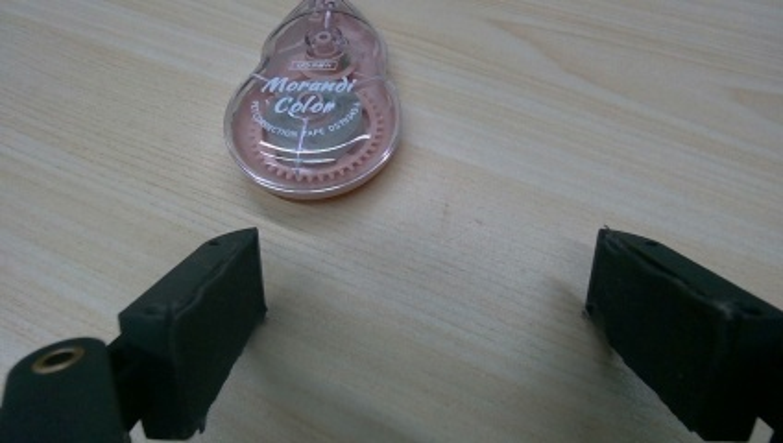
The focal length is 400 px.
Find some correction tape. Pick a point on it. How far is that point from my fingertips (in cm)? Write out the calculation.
Where the fingertips would meet: at (422, 244), depth ≈ 11.2 cm
Correction tape: at (311, 111), depth ≈ 11.1 cm
Ahead = object depth - fingertip depth = 11.1 - 11.2 = -0.1 cm
Right of the fingertips ≈ -3.1 cm
Down from the fingertips ≈ -3.7 cm
Distance = √(ahead² + right² + down²) = √((-0.1)² + (-3.1)² + (-3.7)²) = 4.8 cm
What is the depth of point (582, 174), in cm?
12.4
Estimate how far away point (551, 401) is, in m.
0.094
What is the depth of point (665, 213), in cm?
11.7
